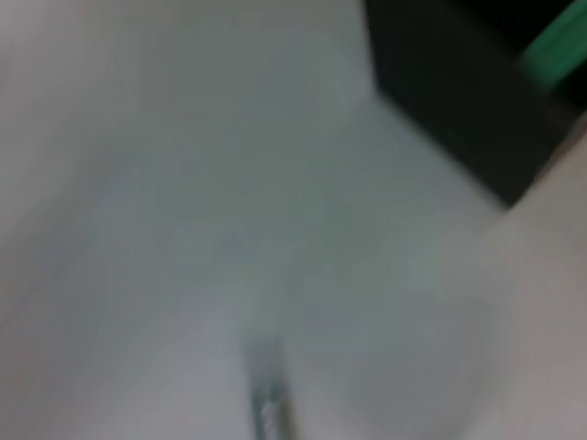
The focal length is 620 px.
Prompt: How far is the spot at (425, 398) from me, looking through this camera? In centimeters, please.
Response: Maybe 23.0 centimeters.

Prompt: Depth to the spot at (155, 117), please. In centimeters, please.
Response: Roughly 26.8 centimeters.

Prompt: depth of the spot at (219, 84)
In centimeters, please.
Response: 26.5 centimeters.

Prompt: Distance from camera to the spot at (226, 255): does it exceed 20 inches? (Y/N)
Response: N

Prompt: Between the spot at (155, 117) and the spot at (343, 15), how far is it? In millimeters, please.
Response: Roughly 90 millimeters in a straight line.

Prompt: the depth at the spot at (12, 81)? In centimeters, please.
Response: Estimated at 28.4 centimeters.

